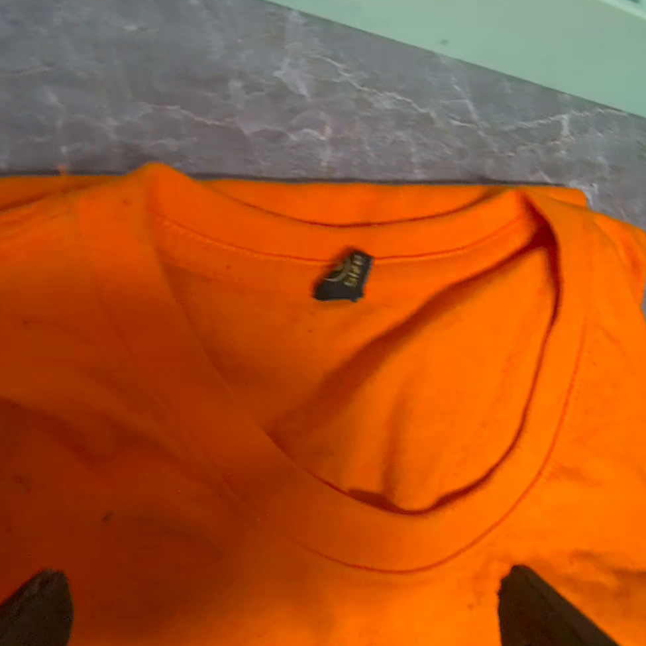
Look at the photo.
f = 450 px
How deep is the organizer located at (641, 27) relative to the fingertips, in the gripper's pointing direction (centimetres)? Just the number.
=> 13.7
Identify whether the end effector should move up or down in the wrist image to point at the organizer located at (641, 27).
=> up
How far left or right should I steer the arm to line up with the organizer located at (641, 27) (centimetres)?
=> right by 13.6
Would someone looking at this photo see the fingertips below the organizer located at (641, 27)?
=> yes
